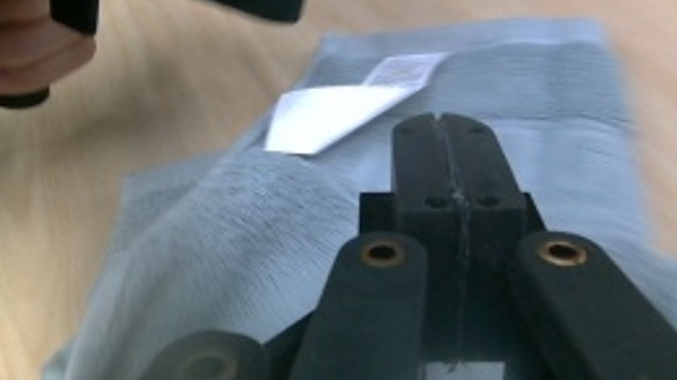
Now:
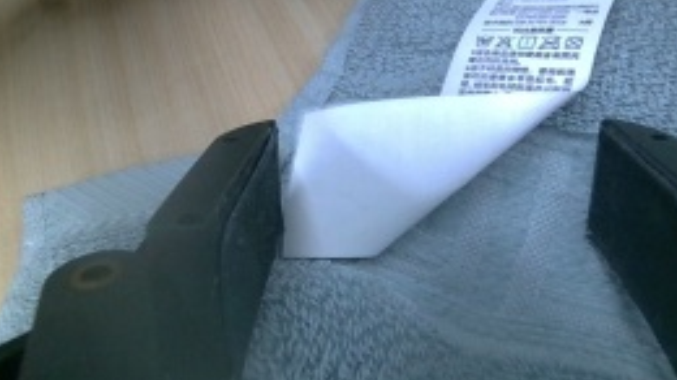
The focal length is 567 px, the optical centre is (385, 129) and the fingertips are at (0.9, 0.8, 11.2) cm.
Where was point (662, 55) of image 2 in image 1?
[458, 83]
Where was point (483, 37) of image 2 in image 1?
[378, 80]
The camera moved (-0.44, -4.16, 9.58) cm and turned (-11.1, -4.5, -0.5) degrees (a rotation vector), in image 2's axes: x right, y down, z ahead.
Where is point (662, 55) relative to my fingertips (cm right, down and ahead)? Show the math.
Match in image 1: (458, 83)
Lens distortion: small
With the camera's turn undone = (458, 83) rotated by (11.1, 4.5, 0.5) degrees = (508, -31)
Disparity in x = 508 - 662 = -154 px
Pixels from centre = 508 - 385 = 123 px
Depth = (focal length * move right - pixels from centre * move ahead) / disparity = (567 * (-0.44) - 123 * 9.58) / (-154) = (-249.48 - 1178.34) / (-154) = -1427.82 / (-154) = 9.3 cm
Right of the camera = (x - centre x) * depth / focal length = (662 - 385) * 9.3 / 567 = 4.5 cm
Down from the camera = (y - centre y) * depth / focal length = (55 - 129) * 9.3 / 567 = -1.2 cm
Offset = (right, down, depth) - fingertips = (4.5, -1.2, 9.3) - (0.9, 0.8, 11.2) = (3.6, -2.0, -1.9) cm
If I closed now, would that point be between the fingertips? no
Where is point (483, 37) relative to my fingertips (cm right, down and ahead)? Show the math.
Match in image 1: (378, 80)
Lens distortion: small
With the camera's turn undone = (378, 80) rotated by (11.1, 4.5, 0.5) degrees = (424, -34)
Disparity in y = -34 - 37 = -71 px
Pixels from centre = -34 - 129 = -163 px
Depth = (focal length * move down - pixels from centre * move ahead) / disparity = (567 * (-4.16) - (-163) * 9.58) / (-71) = (-2358.72 - (-1561.54)) / (-71) = -797.18 / (-71) = 11.2 cm
Right of the camera = (x - centre x) * depth / focal length = (483 - 385) * 11.2 / 567 = 1.9 cm
Down from the camera = (y - centre y) * depth / focal length = (37 - 129) * 11.2 / 567 = -1.8 cm
Offset = (right, down, depth) - fingertips = (1.9, -1.8, 11.2) - (0.9, 0.8, 11.2) = (1.0, -2.6, 0.0) cm
If I closed now, would that point be between the fingertips? no
